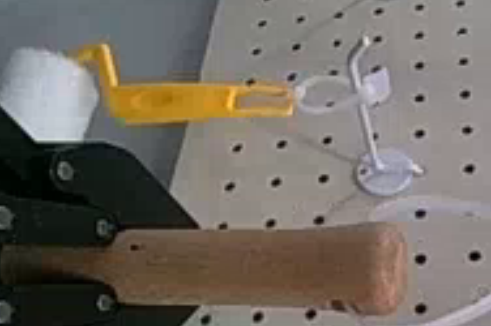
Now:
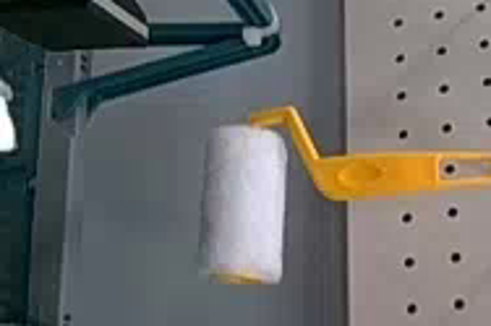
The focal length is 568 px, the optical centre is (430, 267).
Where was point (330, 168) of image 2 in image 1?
[124, 92]
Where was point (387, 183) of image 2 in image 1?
[177, 109]
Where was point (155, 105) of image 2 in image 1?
hidden
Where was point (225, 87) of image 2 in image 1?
hidden
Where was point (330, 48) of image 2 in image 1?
[204, 53]
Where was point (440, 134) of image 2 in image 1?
hidden
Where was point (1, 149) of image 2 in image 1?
out of view
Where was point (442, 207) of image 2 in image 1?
[268, 178]
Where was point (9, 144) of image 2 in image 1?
out of view
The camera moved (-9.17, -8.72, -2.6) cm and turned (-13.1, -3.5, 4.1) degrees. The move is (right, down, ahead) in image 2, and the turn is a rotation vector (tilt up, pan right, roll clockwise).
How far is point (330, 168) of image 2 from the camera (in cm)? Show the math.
In image 1: (124, 92)
Lens distortion: small
Without the rotation = (124, 92) rotated by (13.1, 3.5, -4.1) degrees = (123, -31)
Disparity in x = 123 - 330 = -207 px
Pixels from centre = 123 - 430 = -307 px
Depth = (focal length * move right - pixels from centre * move ahead) / disparity = (568 * (-9.17) - (-307) * (-2.6)) / (-207) = (-5208.56 - 798.2) / (-207) = -6006.76 / (-207) = 29.0 cm
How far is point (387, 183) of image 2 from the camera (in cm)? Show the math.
In image 1: (177, 109)
Lens distortion: small
Without the rotation = (177, 109) rotated by (13.1, 3.5, -4.1) degrees = (181, -17)
Disparity in x = 181 - 387 = -206 px
Pixels from centre = 181 - 430 = -249 px
Depth = (focal length * move right - pixels from centre * move ahead) / disparity = (568 * (-9.17) - (-249) * (-2.6)) / (-206) = (-5208.56 - 647.4) / (-206) = -5855.96 / (-206) = 28.4 cm
